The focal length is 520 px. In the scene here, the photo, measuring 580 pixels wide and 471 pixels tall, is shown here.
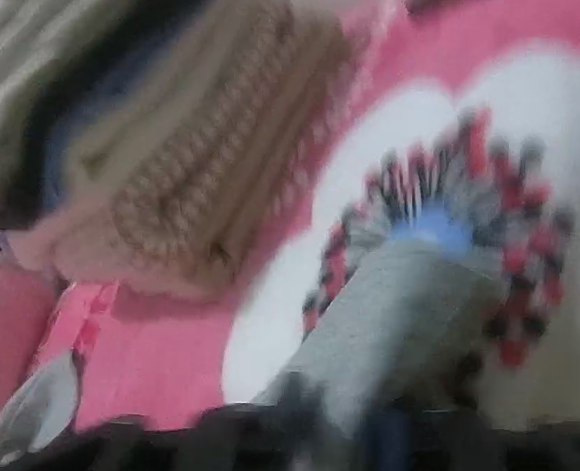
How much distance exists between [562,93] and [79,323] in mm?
583

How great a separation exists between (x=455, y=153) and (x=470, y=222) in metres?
0.040

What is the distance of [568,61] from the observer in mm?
195

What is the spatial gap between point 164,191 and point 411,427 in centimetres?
24.8

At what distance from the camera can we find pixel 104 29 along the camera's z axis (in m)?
0.282

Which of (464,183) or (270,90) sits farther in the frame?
(270,90)

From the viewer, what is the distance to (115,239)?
0.299 meters

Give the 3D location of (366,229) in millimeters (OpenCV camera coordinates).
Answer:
(34, -3, 230)

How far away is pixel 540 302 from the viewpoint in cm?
15.6

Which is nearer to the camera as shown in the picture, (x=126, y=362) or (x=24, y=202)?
(x=24, y=202)

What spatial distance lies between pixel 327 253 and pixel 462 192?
0.072 m

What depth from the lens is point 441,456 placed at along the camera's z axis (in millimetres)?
76

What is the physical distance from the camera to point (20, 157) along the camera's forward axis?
0.825 feet

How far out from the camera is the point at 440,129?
229 millimetres

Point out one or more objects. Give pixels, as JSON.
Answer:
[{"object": "grey sleeve", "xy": [389, 319]}]

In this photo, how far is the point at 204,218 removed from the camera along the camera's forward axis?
32.3cm

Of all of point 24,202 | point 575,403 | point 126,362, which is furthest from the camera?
point 126,362

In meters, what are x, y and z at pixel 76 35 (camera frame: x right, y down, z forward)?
(-0.125, -0.116, 0.272)
